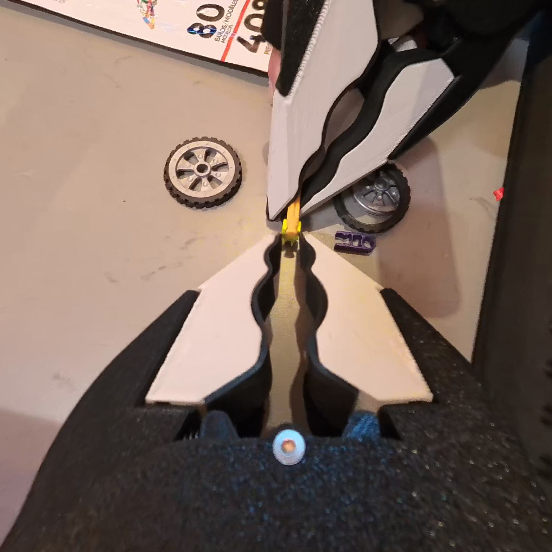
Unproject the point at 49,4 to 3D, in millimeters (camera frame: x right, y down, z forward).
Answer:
(-154, -187, 200)

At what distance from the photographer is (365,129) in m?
0.127

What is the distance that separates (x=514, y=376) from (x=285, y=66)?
6.85 inches

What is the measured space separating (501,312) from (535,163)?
0.335ft

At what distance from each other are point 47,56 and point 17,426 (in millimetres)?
226

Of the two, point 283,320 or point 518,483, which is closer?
point 518,483

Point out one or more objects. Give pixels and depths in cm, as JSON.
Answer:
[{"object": "black tyre", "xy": [202, 171], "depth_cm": 17.7}, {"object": "small yellow-green connector", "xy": [290, 232], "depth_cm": 14.7}, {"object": "purple connector", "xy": [354, 243], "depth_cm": 16.7}]

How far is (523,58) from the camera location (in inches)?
8.00

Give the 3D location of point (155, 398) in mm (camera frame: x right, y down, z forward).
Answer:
(-26, 27, 67)

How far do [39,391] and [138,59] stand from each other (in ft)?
0.692

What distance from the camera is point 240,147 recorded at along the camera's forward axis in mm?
182

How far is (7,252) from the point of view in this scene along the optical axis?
164 mm

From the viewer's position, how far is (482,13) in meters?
0.094

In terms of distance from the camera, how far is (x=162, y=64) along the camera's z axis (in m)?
0.197

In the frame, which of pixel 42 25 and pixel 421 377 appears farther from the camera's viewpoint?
pixel 42 25

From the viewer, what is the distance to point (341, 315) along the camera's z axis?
0.085m

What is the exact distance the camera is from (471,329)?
0.508ft
